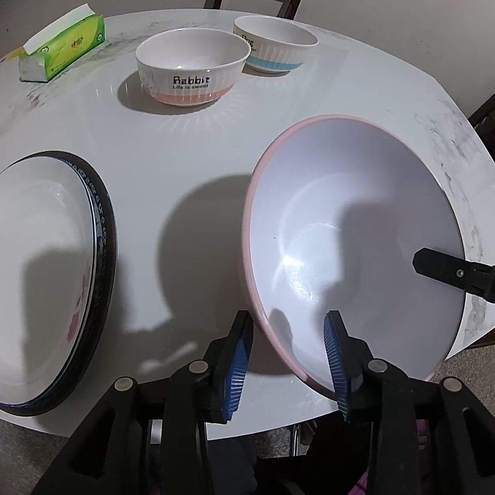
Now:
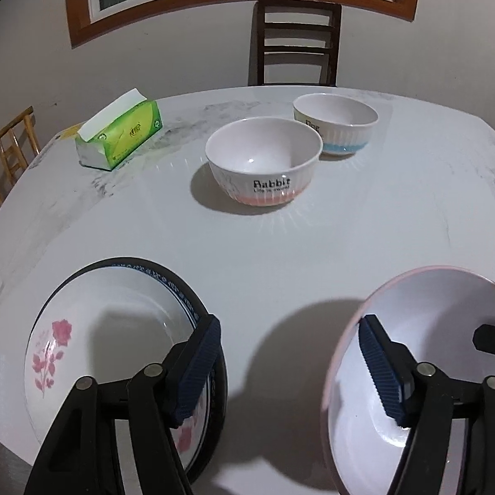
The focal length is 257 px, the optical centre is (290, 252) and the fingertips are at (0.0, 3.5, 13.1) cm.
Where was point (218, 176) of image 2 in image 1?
[142, 75]
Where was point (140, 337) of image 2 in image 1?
[48, 232]
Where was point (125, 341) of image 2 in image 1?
[34, 238]
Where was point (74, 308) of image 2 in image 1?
out of view
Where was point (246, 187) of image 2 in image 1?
[166, 84]
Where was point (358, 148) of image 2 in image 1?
[292, 68]
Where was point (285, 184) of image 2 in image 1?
[204, 82]
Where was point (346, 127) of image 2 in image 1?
[281, 44]
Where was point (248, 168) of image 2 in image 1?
[171, 67]
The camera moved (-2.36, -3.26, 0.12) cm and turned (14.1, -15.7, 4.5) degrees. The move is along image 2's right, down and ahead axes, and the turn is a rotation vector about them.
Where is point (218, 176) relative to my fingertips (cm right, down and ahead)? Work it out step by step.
Same point in image 1: (142, 75)
Lens distortion: too large to triangulate
Depth by eye ≈ 21.8 cm
Right of the camera ≈ -6.5 cm
Down from the camera ≈ -6.9 cm
From the fingertips = (right, down, depth) − fingertips = (-6.5, -6.9, 21.8) − (0.0, 3.5, 13.1) = (-6.5, -10.4, 8.7) cm
Would closing now pinch that exact spot? no
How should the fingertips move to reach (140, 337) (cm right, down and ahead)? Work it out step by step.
Same point in image 1: (48, 232)
Lens distortion: too large to triangulate
Depth by eye ≈ 16.3 cm
Right of the camera ≈ -11.3 cm
Down from the camera ≈ 6.4 cm
From the fingertips = (right, down, depth) − fingertips = (-11.3, 6.4, 16.3) − (0.0, 3.5, 13.1) = (-11.3, 2.9, 3.2) cm
Would closing now pinch that exact spot? no
